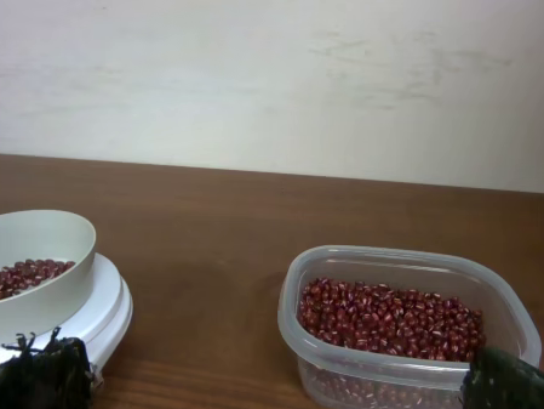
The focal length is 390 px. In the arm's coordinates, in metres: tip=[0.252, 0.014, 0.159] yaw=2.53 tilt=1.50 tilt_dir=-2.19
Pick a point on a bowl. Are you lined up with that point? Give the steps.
Bowl: at (22, 236)
Where the gripper would land if lowered straight down: below the image
Gap right in the image ~ -0.217 m
Gap up in the image ~ 0.210 m
Image right, in the arm's axes = (cos(yaw), sin(yaw)) = (cos(2.53), sin(2.53)) = (-0.819, 0.574)
Image up, in the arm's axes = (-sin(yaw), cos(yaw)) = (-0.574, -0.819)
Move = gap right * image right + gap up * image up = -0.217 * (-0.819, 0.574) + 0.210 * (-0.574, -0.819) = (0.057, -0.297) m
Target = tip + move = (0.252, 0.014) + (0.057, -0.297) = (0.309, -0.283) m
Length of the move = sqrt(0.057**2 + (-0.297)**2) = 0.302 m
Lined up (within 0.02 m)? 0.302 >= 0.02, so no
